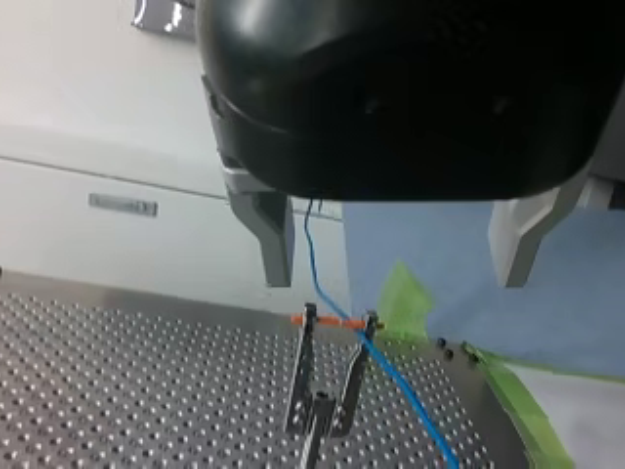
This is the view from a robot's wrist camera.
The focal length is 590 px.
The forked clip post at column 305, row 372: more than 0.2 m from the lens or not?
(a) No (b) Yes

(b) Yes

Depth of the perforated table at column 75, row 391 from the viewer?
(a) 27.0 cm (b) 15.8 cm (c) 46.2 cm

(c) 46.2 cm

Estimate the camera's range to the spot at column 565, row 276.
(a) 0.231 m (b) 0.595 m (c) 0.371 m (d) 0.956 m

(d) 0.956 m

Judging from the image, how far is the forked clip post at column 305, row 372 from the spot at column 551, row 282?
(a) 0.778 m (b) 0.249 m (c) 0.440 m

(a) 0.778 m

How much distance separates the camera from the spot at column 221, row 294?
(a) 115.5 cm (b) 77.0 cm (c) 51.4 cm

(a) 115.5 cm

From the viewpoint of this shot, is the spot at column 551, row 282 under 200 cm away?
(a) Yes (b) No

(a) Yes

